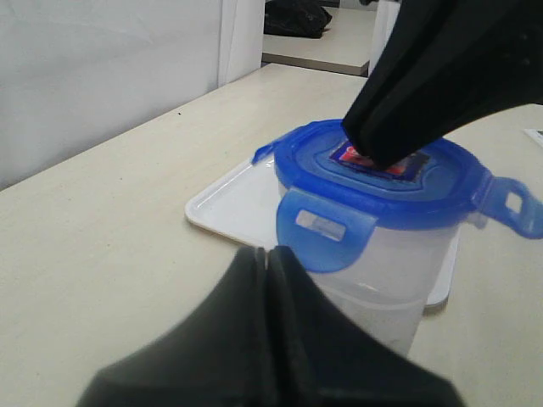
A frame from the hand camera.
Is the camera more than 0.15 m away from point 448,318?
yes
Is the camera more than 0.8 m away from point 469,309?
no
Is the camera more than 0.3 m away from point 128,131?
yes
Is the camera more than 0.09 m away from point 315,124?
yes
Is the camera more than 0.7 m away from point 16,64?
no
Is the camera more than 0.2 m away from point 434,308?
yes
